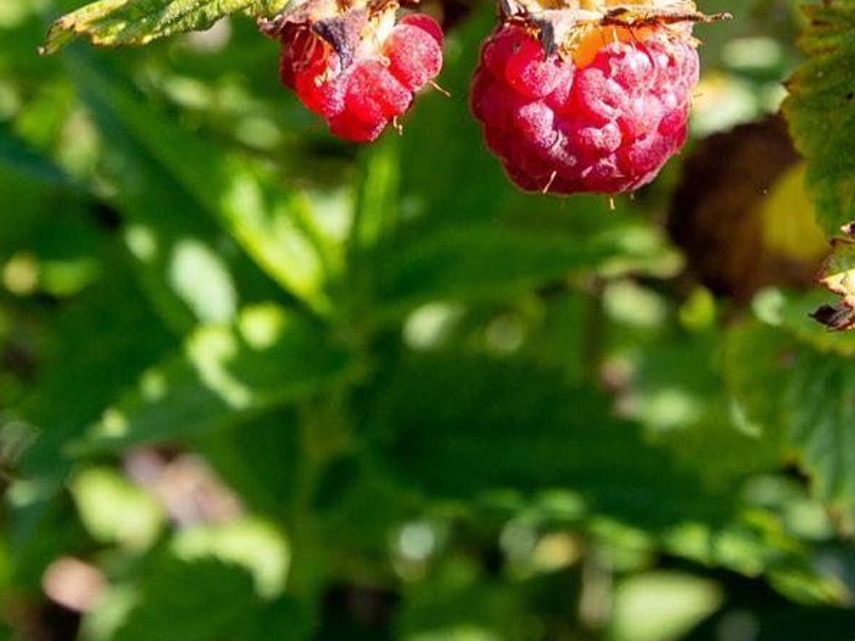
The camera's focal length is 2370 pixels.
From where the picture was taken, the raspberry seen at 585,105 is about 19.0cm away.
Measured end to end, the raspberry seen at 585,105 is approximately 1.8cm.
